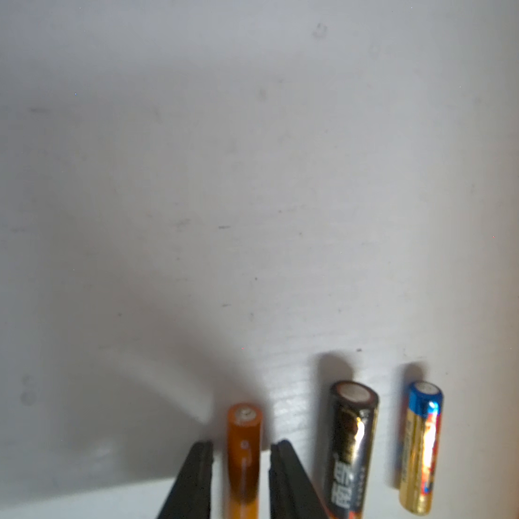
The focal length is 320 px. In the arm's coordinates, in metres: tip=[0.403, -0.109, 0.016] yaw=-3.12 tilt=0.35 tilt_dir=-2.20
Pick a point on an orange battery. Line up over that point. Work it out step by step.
Orange battery: at (243, 423)
Where the gripper would land: (244, 453)
Error right in the picture ~ -0.001 m
Error up in the picture ~ 0.013 m
Picture right, in the arm's axes = (cos(yaw), sin(yaw)) = (cos(-3.12), sin(-3.12)) = (-1.000, -0.022)
Picture up, in the arm's axes = (-sin(yaw), cos(yaw)) = (0.022, -1.000)
Move = error right * picture right + error up * picture up = -0.001 * (-1.000, -0.022) + 0.013 * (0.022, -1.000) = (0.001, -0.013) m
New position = tip + move = (0.403, -0.109) + (0.001, -0.013) = (0.404, -0.122) m
Length of the move = sqrt(0.001**2 + (-0.013)**2) = 0.013 m
Lined up before the move (within 0.02 m)? 0.013 < 0.02, so yes
